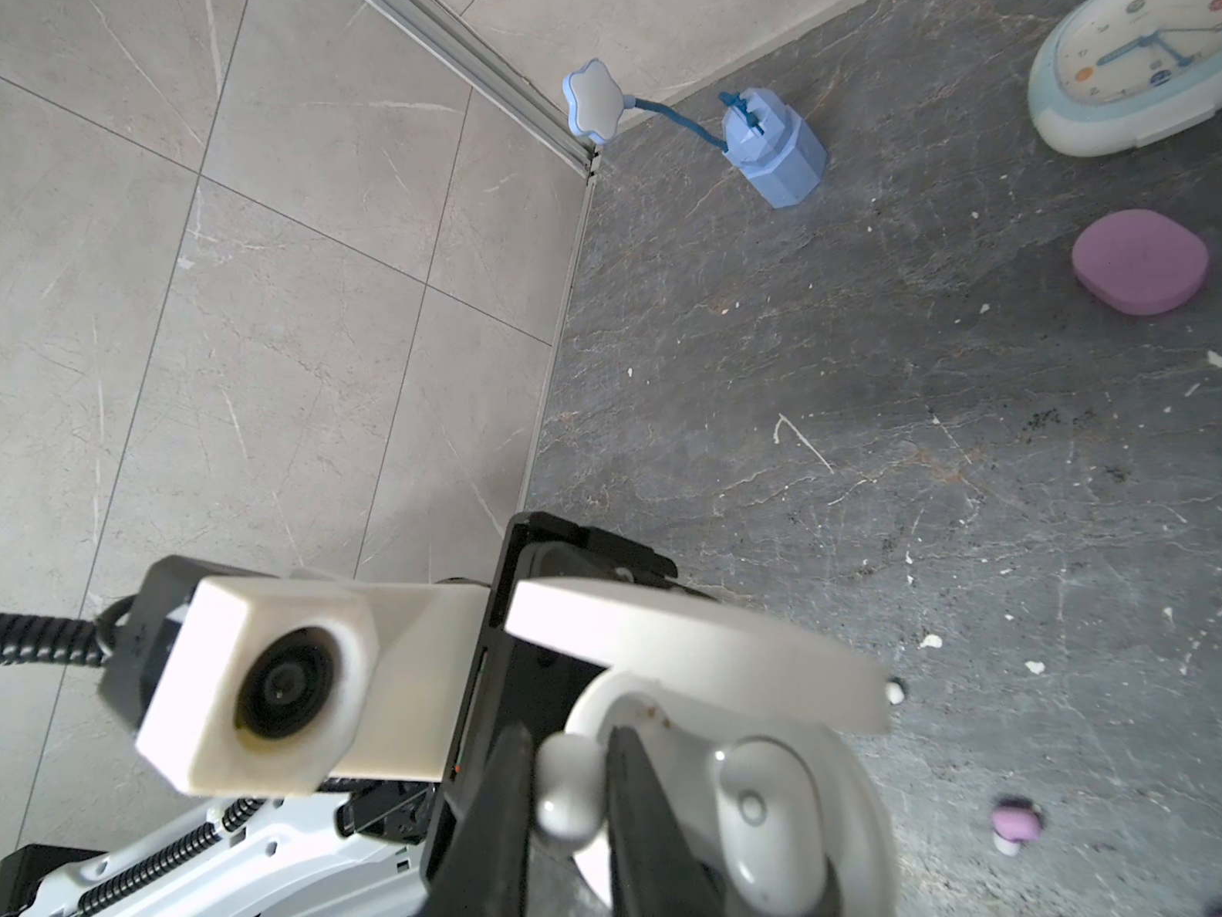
The estimated width of the white earbud is 0.010 m.
Between the white earbud and the shut pink case, the nearer to the camera turns out to be the white earbud.
